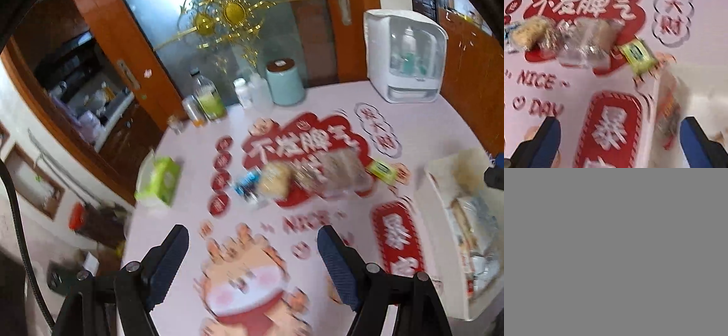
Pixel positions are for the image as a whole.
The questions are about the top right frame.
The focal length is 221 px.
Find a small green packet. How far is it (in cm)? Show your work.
Position in the image: (637, 54)
Edge pixels: (630, 41), (648, 72)
Apparent span = sqrt((648 - 630)**2 + (72 - 41)**2) = 36 px
Actual span ~ 6.5 cm
Distance = focal length * actual span / apparent span = 221 * 6.5 / 36 = 39.9 cm
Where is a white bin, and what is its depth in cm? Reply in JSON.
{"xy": [648, 160], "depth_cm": 23.3}
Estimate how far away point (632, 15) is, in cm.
46.0
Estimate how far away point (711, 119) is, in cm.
31.5
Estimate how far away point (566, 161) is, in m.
0.321
